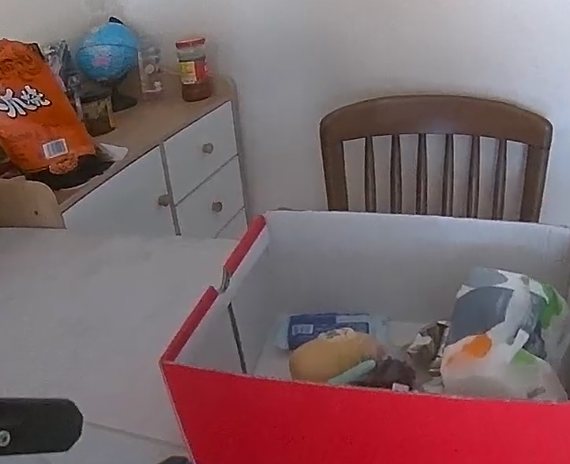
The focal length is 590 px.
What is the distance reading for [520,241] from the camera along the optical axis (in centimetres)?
45.6

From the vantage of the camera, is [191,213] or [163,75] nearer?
[191,213]

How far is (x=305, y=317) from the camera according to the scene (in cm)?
52.9

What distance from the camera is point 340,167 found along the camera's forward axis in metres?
1.15

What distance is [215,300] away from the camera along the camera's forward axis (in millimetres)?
420

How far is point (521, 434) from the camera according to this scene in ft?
0.96

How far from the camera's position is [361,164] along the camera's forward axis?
117.8cm

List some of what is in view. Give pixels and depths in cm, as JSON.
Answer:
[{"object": "wooden chair", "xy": [436, 115], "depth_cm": 109.3}, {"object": "white cabinet", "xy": [183, 174], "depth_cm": 114.0}, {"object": "orange snack bag", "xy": [25, 107], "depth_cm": 79.1}]

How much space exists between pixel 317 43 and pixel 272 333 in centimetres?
81.5

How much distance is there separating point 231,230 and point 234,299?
0.90 meters

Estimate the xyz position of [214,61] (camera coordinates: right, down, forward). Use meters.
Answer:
(-0.168, -0.387, 1.294)

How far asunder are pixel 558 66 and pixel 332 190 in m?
0.51

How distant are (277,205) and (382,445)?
1.10 m

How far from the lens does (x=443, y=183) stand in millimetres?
1172

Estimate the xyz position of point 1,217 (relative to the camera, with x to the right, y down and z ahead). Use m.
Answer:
(-0.450, -0.037, 0.858)

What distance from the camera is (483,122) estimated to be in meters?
1.07

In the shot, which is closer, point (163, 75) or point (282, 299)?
point (282, 299)
